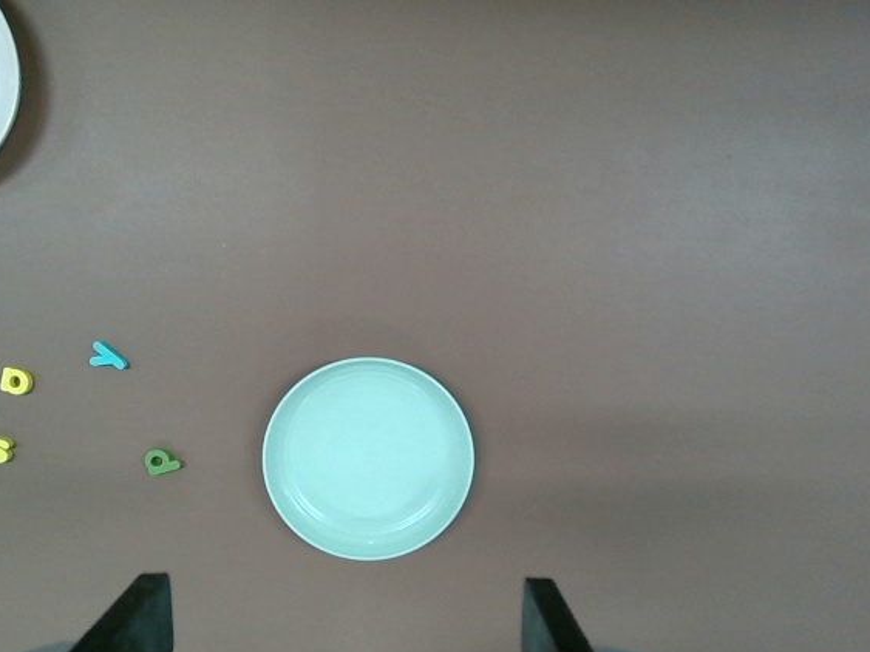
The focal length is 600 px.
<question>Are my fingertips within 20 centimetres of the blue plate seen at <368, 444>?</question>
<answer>no</answer>
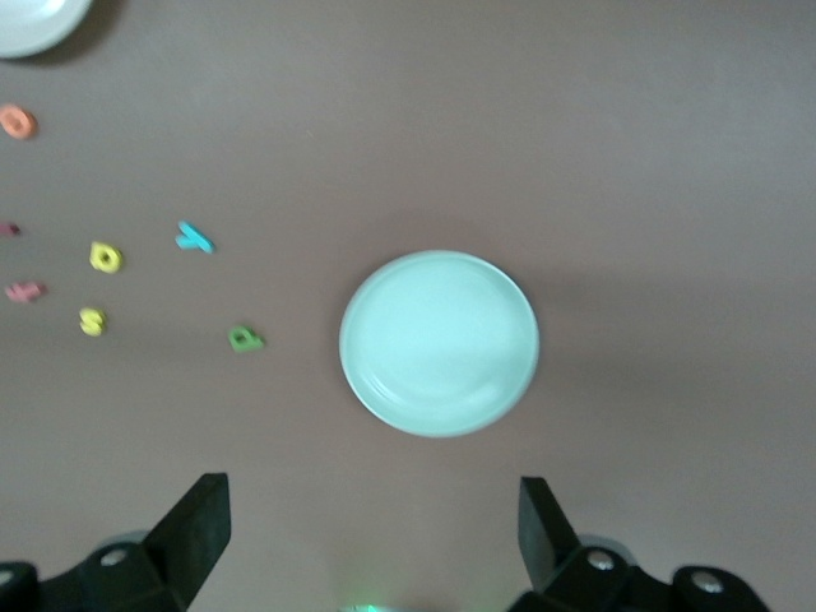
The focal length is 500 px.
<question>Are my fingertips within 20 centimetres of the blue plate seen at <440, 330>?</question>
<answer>no</answer>
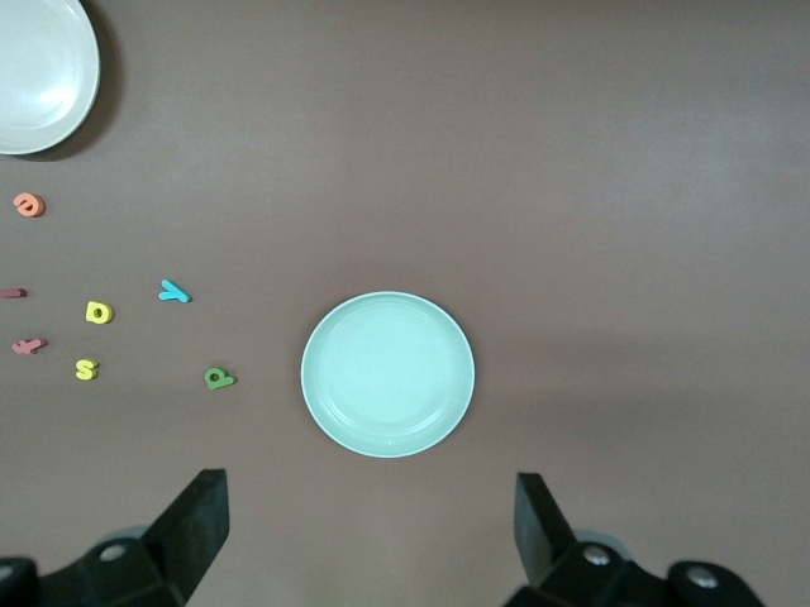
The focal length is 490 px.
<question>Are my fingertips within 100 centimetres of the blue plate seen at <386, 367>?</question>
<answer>yes</answer>
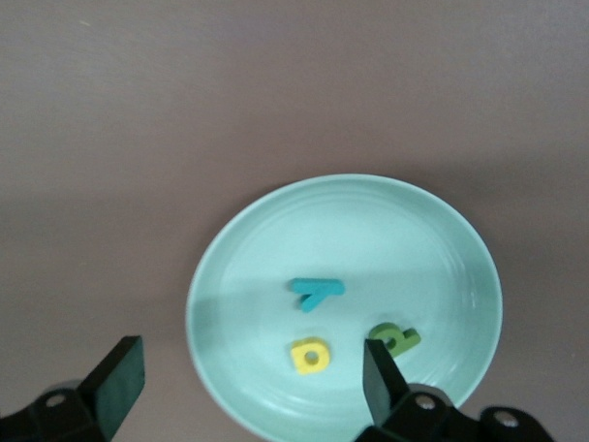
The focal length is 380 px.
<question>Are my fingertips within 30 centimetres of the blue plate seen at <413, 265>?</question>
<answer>yes</answer>
